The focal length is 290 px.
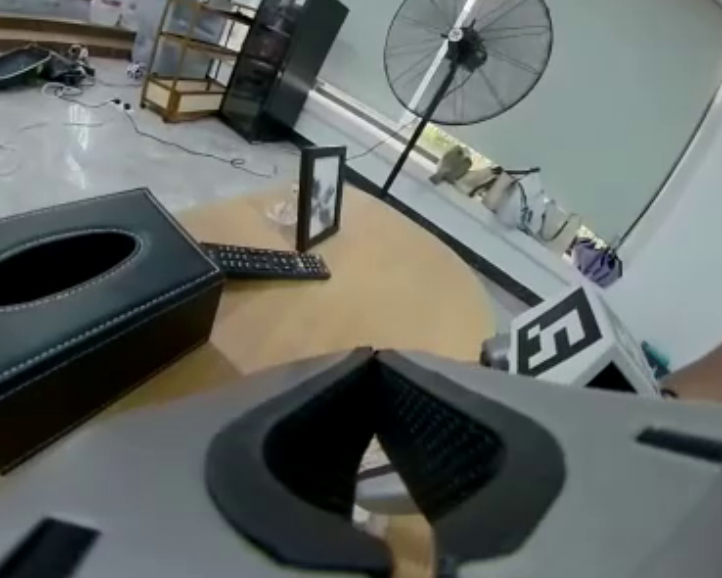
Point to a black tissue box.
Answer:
(65,312)

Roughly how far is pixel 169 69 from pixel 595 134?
3230 mm

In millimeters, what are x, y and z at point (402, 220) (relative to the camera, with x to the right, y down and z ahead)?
(104, -170, 723)

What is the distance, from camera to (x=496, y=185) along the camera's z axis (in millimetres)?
1642

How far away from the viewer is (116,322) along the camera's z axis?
6.33 inches

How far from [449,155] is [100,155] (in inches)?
74.17

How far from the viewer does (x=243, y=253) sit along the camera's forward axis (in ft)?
1.171

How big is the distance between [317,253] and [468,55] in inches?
48.11

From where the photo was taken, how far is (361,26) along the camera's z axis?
1.600m

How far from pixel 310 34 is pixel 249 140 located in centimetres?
79.7

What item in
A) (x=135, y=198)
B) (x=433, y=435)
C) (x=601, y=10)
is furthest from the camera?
(x=601, y=10)

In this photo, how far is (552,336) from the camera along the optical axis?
0.495ft

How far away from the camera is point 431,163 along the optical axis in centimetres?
187.6

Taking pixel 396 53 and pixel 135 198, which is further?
pixel 396 53

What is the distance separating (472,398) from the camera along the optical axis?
0.260 feet

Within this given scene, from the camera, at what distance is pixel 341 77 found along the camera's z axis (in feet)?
6.107

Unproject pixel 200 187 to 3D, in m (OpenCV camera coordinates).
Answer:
(-0.726, -0.419, 1.172)

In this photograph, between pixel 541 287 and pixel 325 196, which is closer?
pixel 325 196
